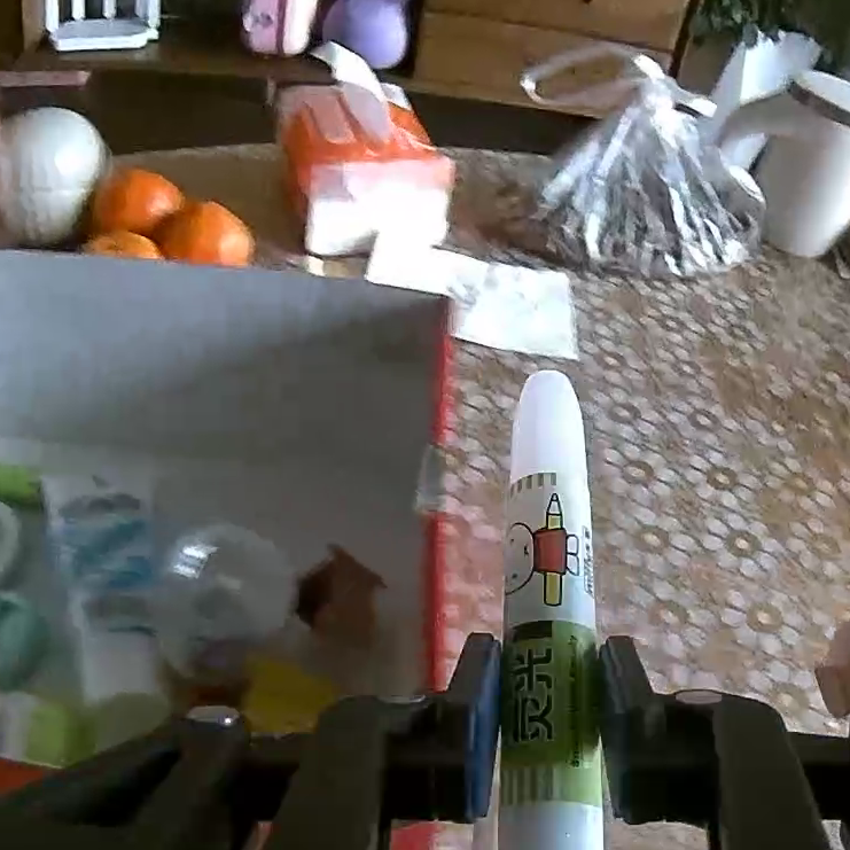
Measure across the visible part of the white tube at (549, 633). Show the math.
Real size ≈ 1.6 cm
Edges: (505, 633), (595, 633)
Size in pixels = 595 - 505 = 90 px
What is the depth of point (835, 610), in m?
0.41
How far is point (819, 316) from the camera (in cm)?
60.6
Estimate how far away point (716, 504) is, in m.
0.44
